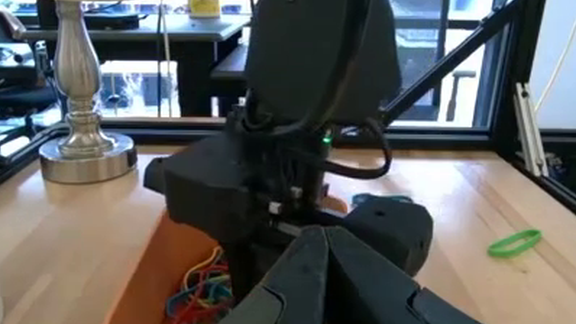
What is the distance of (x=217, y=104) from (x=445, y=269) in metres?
1.000

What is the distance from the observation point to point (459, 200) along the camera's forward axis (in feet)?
1.924

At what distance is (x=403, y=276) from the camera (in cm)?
7.9

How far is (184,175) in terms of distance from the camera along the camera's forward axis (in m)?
0.232

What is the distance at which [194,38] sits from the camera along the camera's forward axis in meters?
1.224

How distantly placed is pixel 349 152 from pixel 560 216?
30.3 centimetres

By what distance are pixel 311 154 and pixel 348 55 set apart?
0.245ft

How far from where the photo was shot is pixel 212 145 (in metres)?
0.259

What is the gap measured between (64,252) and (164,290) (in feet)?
0.558

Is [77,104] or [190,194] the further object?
[77,104]

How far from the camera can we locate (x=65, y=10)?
57.3 cm

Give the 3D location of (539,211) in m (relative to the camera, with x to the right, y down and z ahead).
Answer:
(0.296, 0.059, 0.561)

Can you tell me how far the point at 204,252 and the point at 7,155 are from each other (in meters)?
0.411

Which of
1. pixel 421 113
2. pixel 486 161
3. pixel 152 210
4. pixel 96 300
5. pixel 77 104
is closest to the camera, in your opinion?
pixel 96 300

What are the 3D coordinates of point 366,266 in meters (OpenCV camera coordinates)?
(0.014, 0.019, 0.083)

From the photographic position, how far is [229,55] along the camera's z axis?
4.798 ft

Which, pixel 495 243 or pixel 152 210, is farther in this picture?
pixel 152 210

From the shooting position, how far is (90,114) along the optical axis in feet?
2.088

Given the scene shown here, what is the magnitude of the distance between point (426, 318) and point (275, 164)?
17.4cm

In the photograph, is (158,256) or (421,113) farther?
(421,113)

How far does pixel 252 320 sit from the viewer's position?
0.063m

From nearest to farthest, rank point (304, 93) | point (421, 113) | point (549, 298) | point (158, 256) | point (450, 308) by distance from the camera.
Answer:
point (450, 308) < point (304, 93) < point (158, 256) < point (549, 298) < point (421, 113)

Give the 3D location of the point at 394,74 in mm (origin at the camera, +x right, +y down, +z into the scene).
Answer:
(45, -37, 201)
